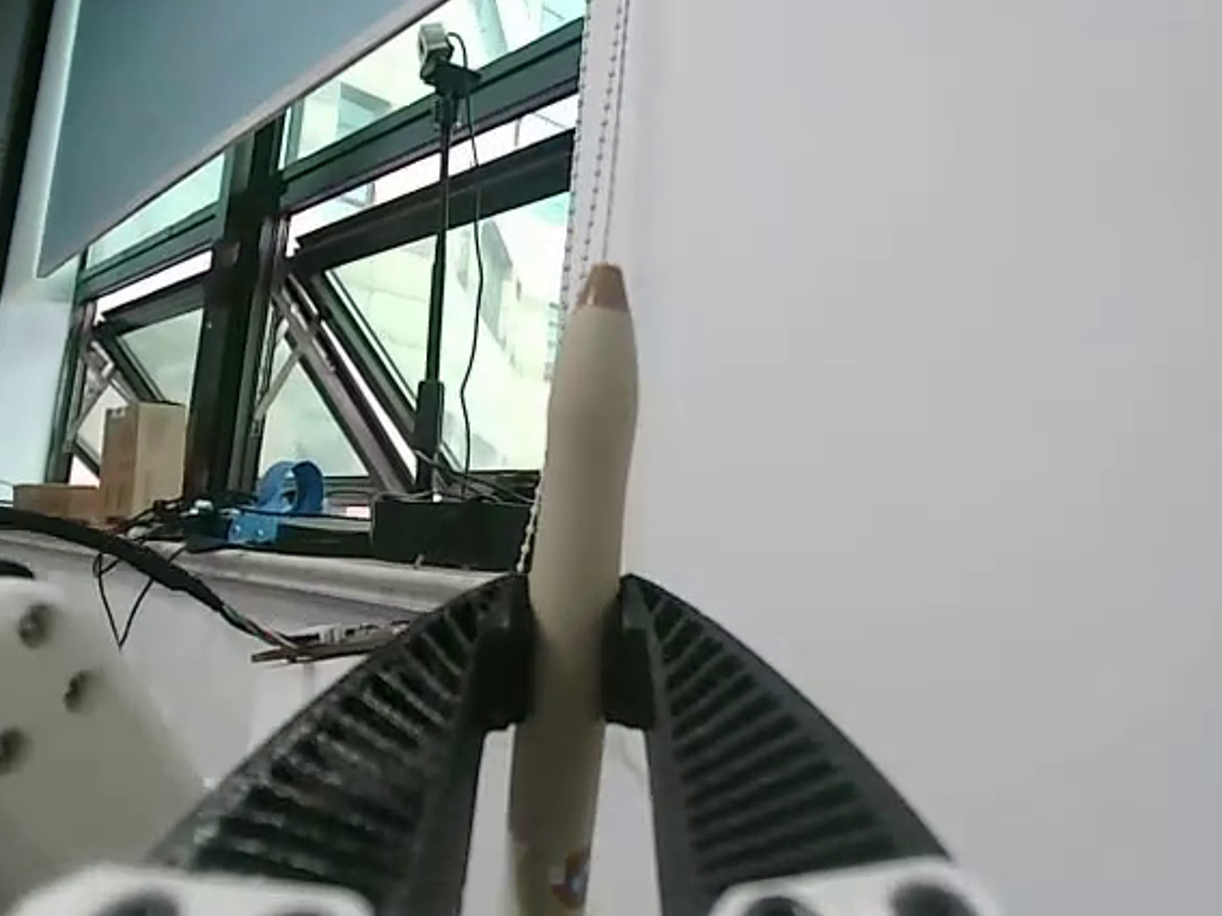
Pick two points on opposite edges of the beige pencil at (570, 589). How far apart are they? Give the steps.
True span ≈ 1.1 cm
Edge pixels: (531, 586), (615, 594)
Span in the image = √((615 − 531)² + (594 − 586)²) = 84 px
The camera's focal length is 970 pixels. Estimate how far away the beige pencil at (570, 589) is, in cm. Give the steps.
Distance = focal length × true span ÷ span in the image = 970 × 1.1 ÷ 84 = 12.7 cm
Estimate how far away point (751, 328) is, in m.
0.556
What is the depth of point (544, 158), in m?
1.028
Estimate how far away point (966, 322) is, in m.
0.464
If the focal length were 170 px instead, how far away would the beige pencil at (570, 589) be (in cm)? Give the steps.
Distance = focal length × true span ÷ span in the image = 170 × 1.1 ÷ 84 = 2.2 cm
